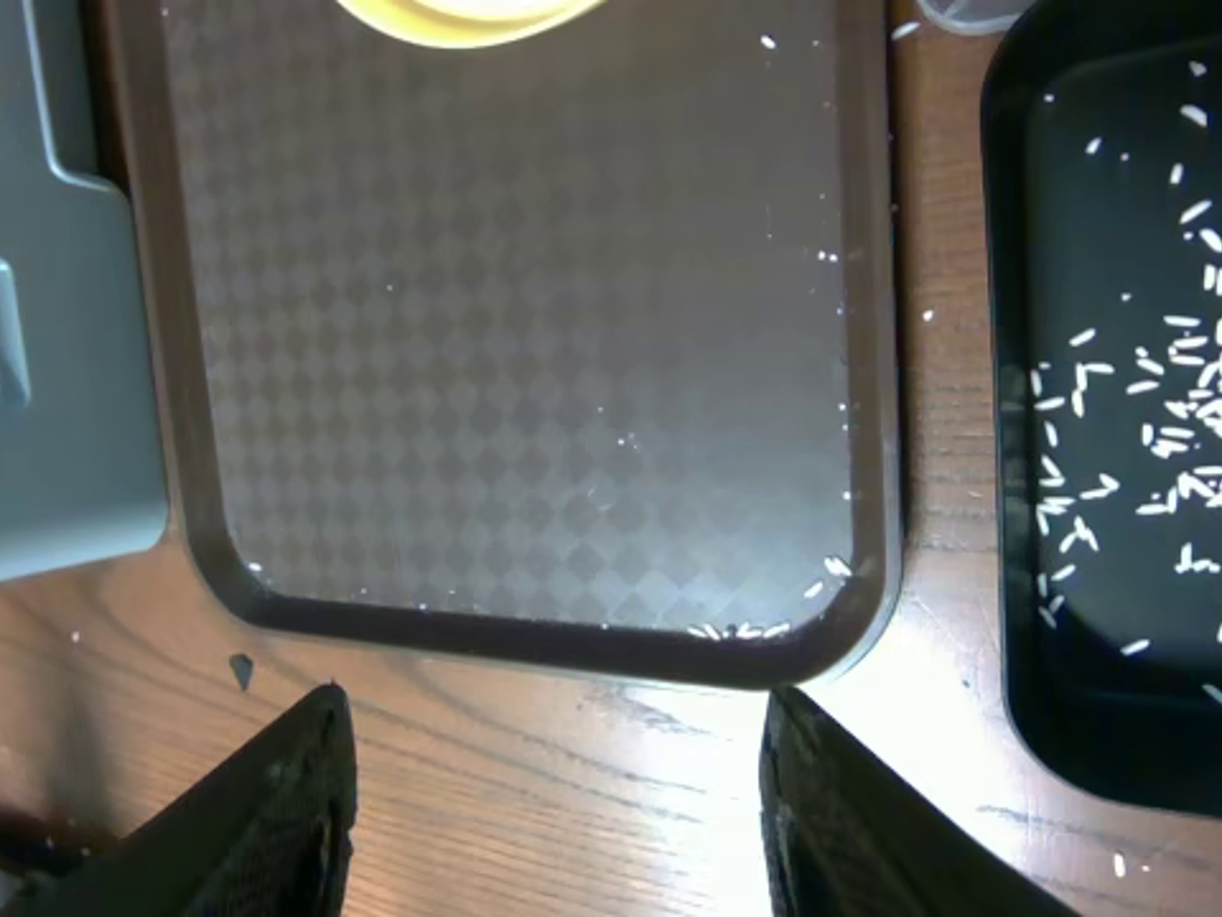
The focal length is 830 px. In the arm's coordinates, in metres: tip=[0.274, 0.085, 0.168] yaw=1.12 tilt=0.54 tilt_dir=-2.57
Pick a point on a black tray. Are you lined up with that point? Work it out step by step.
Black tray: pixel (1123, 724)
Going straight down, the gripper lands at: (816, 492)
Gap right in the image ~ 0.083 m
Gap up in the image ~ -0.054 m
Image right, in the arm's axes = (cos(yaw), sin(yaw)) = (cos(1.12), sin(1.12)) = (0.436, 0.900)
Image up, in the arm's axes = (-sin(yaw), cos(yaw)) = (-0.900, 0.436)
Move = gap right * image right + gap up * image up = 0.083 * (0.436, 0.900) + (-0.054) * (-0.900, 0.436) = (0.085, 0.051) m
New position = tip + move = (0.274, 0.085) + (0.085, 0.051) = (0.359, 0.136) m
Distance to move = sqrt(0.085**2 + 0.051**2) = 0.099 m
Lined up (within 0.02 m)? 0.099 >= 0.02, so no
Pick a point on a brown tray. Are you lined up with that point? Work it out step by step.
Brown tray: pixel (518, 255)
Going straight down, the gripper lands at: (816, 492)
Gap right in the image ~ -0.103 m
Gap up in the image ~ 0.072 m
Image right, in the arm's axes = (cos(yaw), sin(yaw)) = (cos(1.12), sin(1.12)) = (0.436, 0.900)
Image up, in the arm's axes = (-sin(yaw), cos(yaw)) = (-0.900, 0.436)
Move = gap right * image right + gap up * image up = -0.103 * (0.436, 0.900) + 0.072 * (-0.900, 0.436) = (-0.110, -0.061) m
New position = tip + move = (0.274, 0.085) + (-0.110, -0.061) = (0.164, 0.024) m
Distance to move = sqrt((-0.110)**2 + (-0.061)**2) = 0.126 m
Lined up (within 0.02 m)? 0.126 >= 0.02, so no
